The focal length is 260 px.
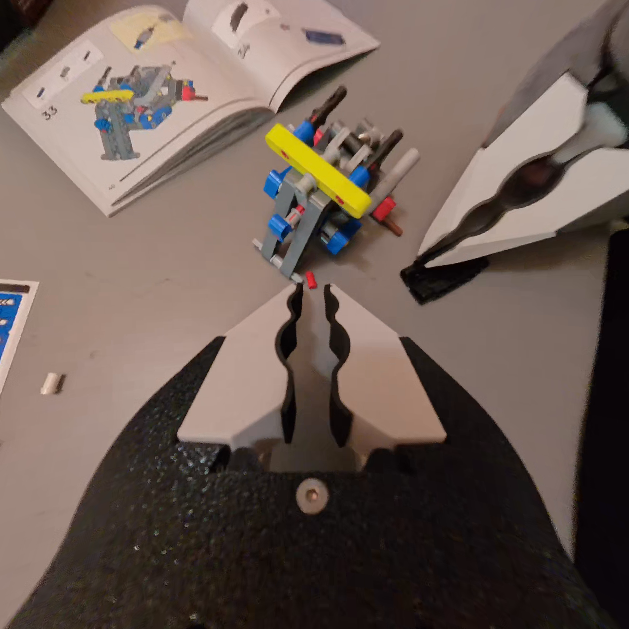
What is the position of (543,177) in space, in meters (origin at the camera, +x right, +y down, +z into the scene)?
(0.136, -0.082, 0.157)

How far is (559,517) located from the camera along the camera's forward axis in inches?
5.82

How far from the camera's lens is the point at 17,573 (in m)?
0.111

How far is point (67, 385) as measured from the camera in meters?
0.131

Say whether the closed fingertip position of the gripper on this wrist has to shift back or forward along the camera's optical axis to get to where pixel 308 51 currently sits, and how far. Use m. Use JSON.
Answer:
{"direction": "forward", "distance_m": 0.045}

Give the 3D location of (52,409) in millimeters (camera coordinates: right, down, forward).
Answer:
(-127, 46, 128)

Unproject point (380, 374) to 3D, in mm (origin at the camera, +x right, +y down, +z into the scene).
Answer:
(20, 18, 81)

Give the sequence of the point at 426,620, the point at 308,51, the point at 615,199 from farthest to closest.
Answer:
the point at 308,51, the point at 615,199, the point at 426,620

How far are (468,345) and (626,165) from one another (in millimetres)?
111

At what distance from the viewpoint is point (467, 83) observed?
0.776 feet

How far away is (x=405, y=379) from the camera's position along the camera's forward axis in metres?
0.080

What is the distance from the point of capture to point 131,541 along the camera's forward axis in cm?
4.4

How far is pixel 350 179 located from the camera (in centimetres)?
11.3

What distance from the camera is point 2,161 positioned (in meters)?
0.156

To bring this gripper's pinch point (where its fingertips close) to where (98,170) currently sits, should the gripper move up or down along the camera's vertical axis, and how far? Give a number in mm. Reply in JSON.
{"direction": "up", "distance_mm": 72}

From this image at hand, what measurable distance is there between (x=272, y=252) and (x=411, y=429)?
12.1 centimetres

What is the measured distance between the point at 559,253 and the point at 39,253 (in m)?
0.340

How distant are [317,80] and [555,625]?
0.290 meters

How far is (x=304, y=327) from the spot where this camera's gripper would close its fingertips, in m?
0.023

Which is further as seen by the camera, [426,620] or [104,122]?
[104,122]

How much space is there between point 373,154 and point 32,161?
0.201 m

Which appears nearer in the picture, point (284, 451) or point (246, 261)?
point (284, 451)

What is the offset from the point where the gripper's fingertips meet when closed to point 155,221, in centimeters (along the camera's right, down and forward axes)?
(-9.6, -4.2, 0.8)

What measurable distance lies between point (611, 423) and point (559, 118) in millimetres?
172

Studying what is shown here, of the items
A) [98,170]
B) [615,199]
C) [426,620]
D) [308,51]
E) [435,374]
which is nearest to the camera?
[426,620]

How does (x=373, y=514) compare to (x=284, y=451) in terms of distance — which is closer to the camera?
(x=373, y=514)

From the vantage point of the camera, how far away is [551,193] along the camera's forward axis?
13.6cm
